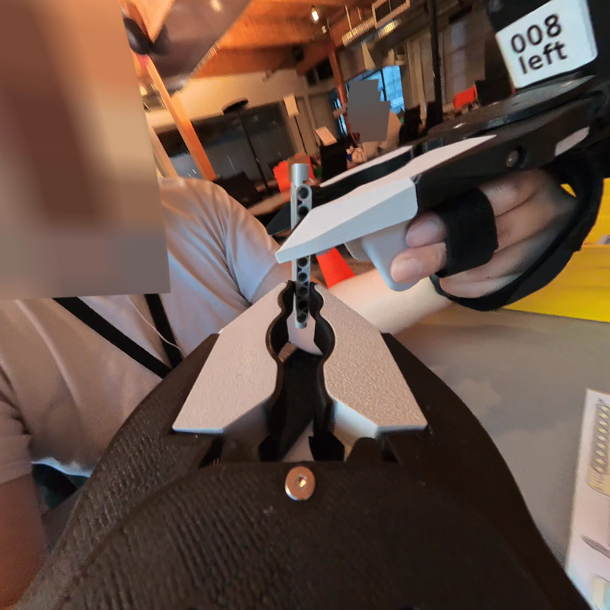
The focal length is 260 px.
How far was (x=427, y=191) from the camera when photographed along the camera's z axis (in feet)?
0.33

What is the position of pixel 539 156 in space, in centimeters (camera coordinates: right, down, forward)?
(8.9, -5.6, 9.7)

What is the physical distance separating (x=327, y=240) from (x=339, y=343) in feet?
0.16

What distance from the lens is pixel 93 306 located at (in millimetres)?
304

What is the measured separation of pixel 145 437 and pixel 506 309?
1.442 ft

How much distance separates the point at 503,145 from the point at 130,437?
14.9 centimetres

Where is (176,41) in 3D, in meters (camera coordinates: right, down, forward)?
(-1.690, -3.465, 3.365)

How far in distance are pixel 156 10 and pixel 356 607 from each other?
16.057 feet

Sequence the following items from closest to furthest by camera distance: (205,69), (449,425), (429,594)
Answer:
1. (429,594)
2. (449,425)
3. (205,69)

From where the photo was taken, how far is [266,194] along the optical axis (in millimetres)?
3977

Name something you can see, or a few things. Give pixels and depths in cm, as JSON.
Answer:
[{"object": "thin grey holed beam", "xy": [303, 201], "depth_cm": 12.0}, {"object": "grey table", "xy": [478, 362], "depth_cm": 30.6}, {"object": "paper sheet", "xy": [591, 461], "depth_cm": 19.7}]

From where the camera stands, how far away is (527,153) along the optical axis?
0.313 feet

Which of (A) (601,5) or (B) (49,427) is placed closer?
(A) (601,5)

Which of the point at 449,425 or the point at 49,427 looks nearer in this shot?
the point at 449,425

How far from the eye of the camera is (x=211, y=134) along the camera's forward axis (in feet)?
16.06

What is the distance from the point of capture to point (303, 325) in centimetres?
14.5

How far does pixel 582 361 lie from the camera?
0.27 meters

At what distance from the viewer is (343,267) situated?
1.57m
